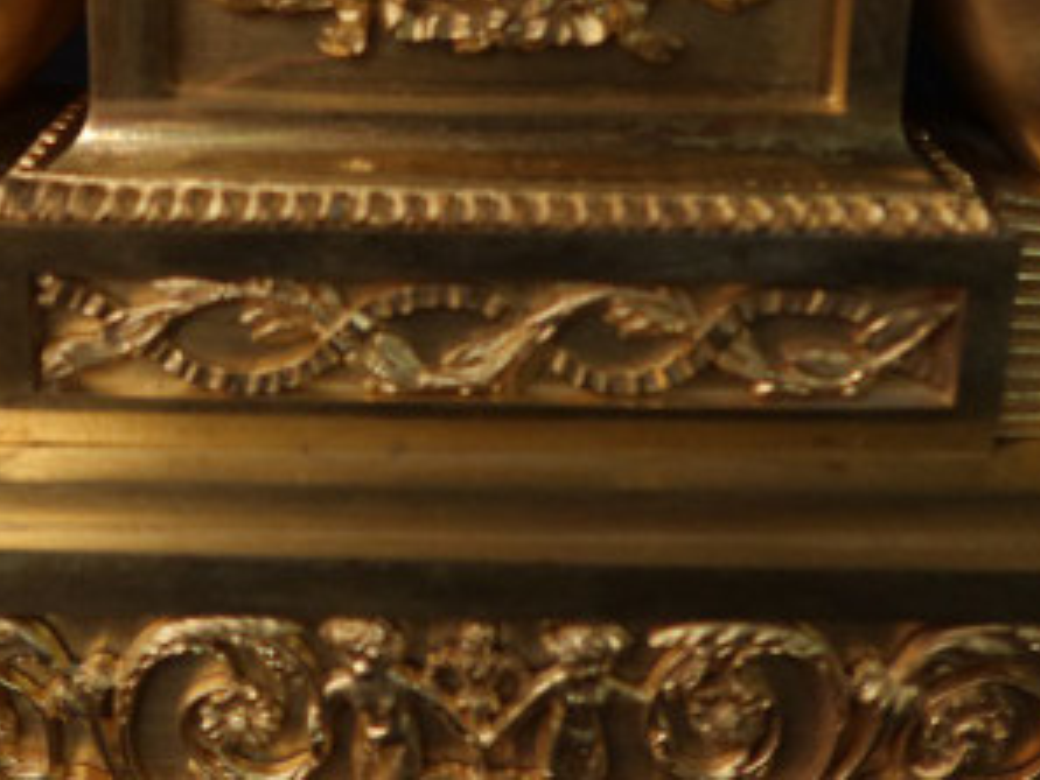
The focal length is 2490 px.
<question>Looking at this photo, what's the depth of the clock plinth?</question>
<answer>The clock plinth sits about 30.0 centimeters away.</answer>
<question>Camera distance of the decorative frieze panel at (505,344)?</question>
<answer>Close to 29.3 centimeters.</answer>
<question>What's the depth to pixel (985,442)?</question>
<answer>Roughly 29.9 centimeters from the viewpoint.</answer>
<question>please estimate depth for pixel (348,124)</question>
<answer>I'd estimate 30.0 centimeters.</answer>
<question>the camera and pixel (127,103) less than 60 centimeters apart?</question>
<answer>yes</answer>
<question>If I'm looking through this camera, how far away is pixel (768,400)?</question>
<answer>Looks like 29.6 centimeters.</answer>
